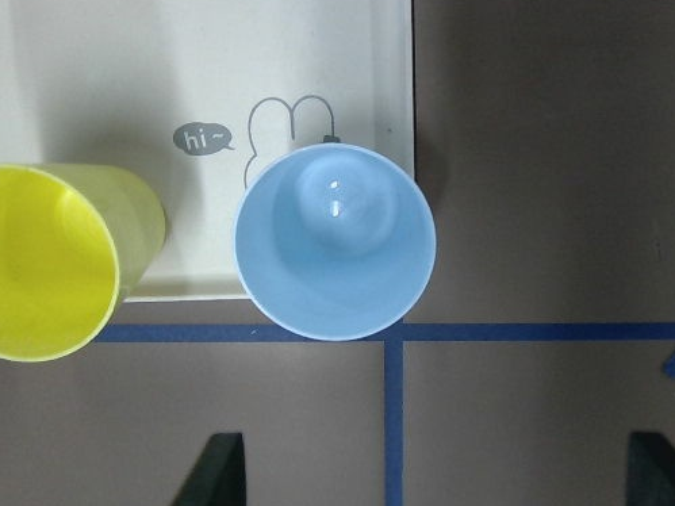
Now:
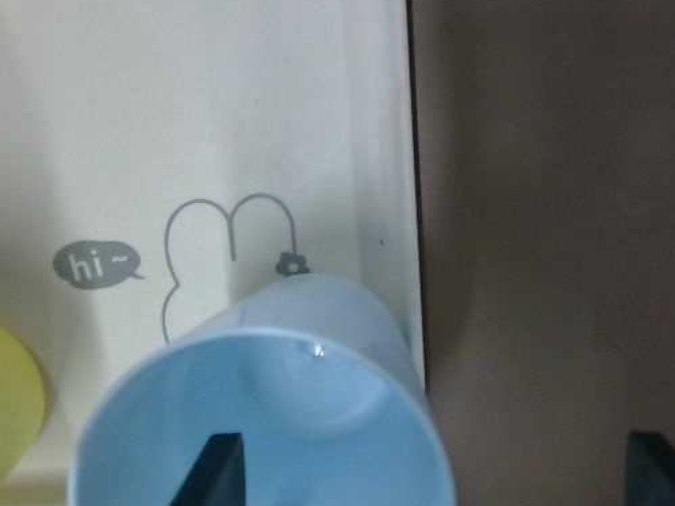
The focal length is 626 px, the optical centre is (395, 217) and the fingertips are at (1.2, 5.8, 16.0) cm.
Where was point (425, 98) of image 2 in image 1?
[420, 37]
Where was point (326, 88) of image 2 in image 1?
[357, 27]
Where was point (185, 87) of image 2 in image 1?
[266, 22]
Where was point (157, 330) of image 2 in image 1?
[240, 183]
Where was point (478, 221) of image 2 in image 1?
[453, 119]
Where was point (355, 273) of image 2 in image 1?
[371, 151]
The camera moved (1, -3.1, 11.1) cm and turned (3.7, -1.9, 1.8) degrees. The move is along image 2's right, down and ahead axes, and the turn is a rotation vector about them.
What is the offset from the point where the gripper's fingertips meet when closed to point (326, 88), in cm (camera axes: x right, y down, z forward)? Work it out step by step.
In image 1: (357, 27)
Lens distortion: small
Without the rotation = (357, 27) rotated by (-3.7, 1.9, -1.8) degrees = (373, 72)
Disparity in x = 373 - 326 = 47 px
Pixels from centre = 373 - 395 = -22 px
Depth = (focal length * move right - pixels from centre * move ahead) / disparity = (626 * 1 - (-22) * 11.1) / 47 = (626 - (-244.2)) / 47 = 870.2 / 47 = 18.5 cm
Right of the camera = (x - centre x) * depth / focal length = (326 - 395) * 18.5 / 626 = -2.0 cm
Down from the camera = (y - centre y) * depth / focal length = (88 - 217) * 18.5 / 626 = -3.8 cm
Offset = (right, down, depth) - fingertips = (-2.0, -3.8, 18.5) - (1.2, 5.8, 16.0) = (-3.2, -9.6, 2.5) cm
Would the fingertips close on that exact spot? no
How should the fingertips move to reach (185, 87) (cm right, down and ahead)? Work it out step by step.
In image 1: (266, 22)
Lens distortion: small
Without the rotation = (266, 22) rotated by (-3.7, 1.9, -1.8) degrees = (284, 70)
Disparity in x = 284 - 185 = 99 px
Pixels from centre = 284 - 395 = -111 px
Depth = (focal length * move right - pixels from centre * move ahead) / disparity = (626 * 1 - (-111) * 11.1) / 99 = (626 - (-1232.1)) / 99 = 1858.1 / 99 = 18.8 cm
Right of the camera = (x - centre x) * depth / focal length = (185 - 395) * 18.8 / 626 = -6.3 cm
Down from the camera = (y - centre y) * depth / focal length = (87 - 217) * 18.8 / 626 = -3.9 cm
Offset = (right, down, depth) - fingertips = (-6.3, -3.9, 18.8) - (1.2, 5.8, 16.0) = (-7.5, -9.7, 2.8) cm
Would the fingertips close on that exact spot? no
